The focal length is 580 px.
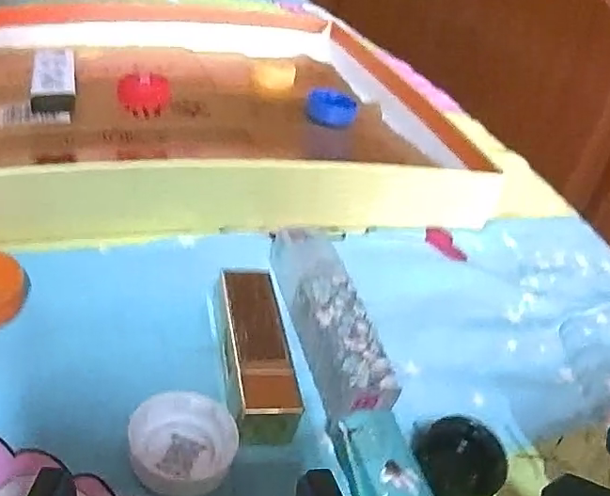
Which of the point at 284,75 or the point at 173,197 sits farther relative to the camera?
the point at 284,75

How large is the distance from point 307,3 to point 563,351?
0.51 meters

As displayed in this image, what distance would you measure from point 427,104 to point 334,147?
0.07 m

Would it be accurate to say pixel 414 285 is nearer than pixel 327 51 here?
Yes

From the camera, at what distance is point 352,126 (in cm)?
35.3

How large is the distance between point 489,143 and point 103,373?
0.34 meters

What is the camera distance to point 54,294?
192 millimetres

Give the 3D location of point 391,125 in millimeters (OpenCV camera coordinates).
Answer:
(57, -79, 368)

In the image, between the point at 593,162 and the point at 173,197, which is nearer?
the point at 173,197

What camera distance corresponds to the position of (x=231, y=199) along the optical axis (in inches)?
9.18

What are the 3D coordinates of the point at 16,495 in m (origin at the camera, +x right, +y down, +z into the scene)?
(-0.076, 0.066, 0.131)

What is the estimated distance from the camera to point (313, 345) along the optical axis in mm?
193

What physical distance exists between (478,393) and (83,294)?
0.495 feet

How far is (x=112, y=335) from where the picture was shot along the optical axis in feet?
0.61

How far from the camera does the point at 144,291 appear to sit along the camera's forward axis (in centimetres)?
20.5

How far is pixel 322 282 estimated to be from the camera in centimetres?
20.6

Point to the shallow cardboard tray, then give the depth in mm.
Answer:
[164,192], 219 mm

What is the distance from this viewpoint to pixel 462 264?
0.895 feet

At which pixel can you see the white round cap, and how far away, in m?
[184,443], 0.150 m
